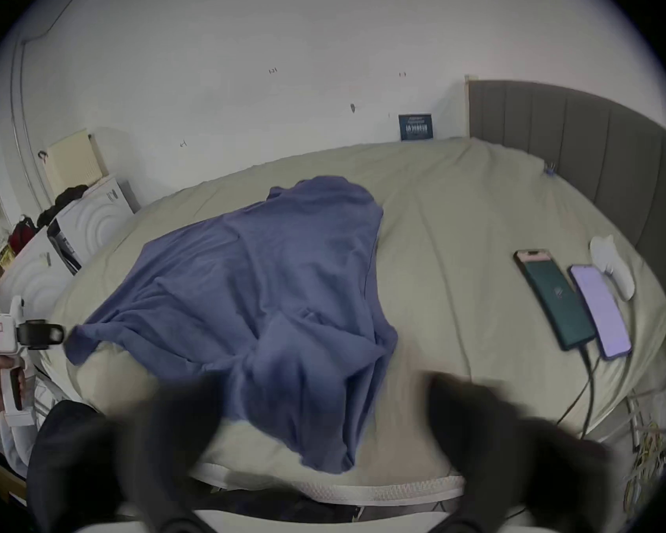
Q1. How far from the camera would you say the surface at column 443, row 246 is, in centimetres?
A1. 30.7

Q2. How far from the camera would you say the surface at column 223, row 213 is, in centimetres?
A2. 55.4

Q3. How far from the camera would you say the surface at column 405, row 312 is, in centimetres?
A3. 23.8

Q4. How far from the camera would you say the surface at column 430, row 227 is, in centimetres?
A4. 34.4

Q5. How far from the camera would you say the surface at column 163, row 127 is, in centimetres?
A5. 91.6

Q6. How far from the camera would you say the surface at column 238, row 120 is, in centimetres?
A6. 95.1

